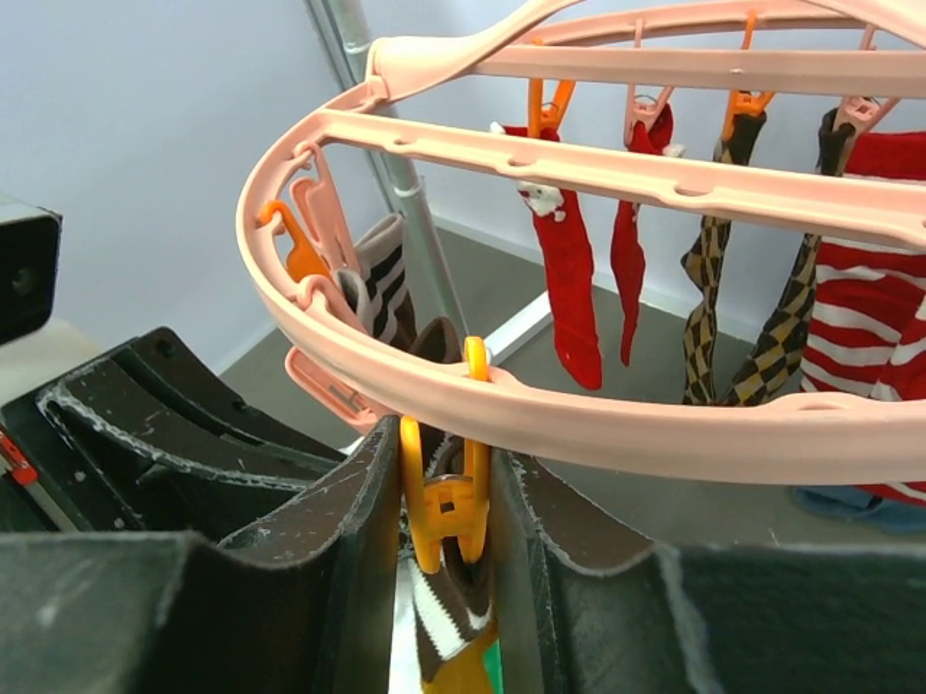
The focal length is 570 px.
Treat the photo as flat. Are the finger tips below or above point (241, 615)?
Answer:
above
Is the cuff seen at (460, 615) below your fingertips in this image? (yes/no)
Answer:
yes
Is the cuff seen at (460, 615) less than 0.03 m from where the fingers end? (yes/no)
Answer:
no
